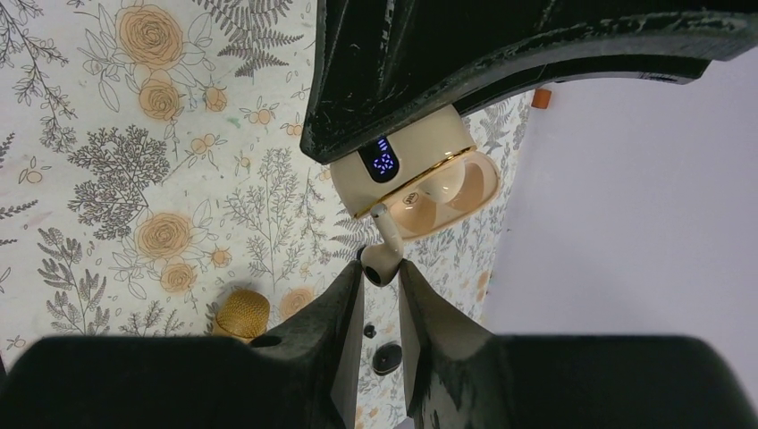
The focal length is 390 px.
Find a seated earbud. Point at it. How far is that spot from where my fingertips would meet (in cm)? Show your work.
Where the fingertips would meet: at (380, 266), depth ≈ 14.9 cm
Seated earbud: at (380, 255), depth ≈ 13.6 cm
Ahead = object depth − fingertip depth = 13.6 − 14.9 = -1.3 cm
Right of the fingertips ≈ 0.0 cm
Down from the fingertips ≈ -0.6 cm
Distance = √(ahead² + right² + down²) = √((-1.3)² + 0.0² + (-0.6)²) = 1.4 cm
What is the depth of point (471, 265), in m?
0.722
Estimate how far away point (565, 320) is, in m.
0.729
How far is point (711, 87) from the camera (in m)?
0.514
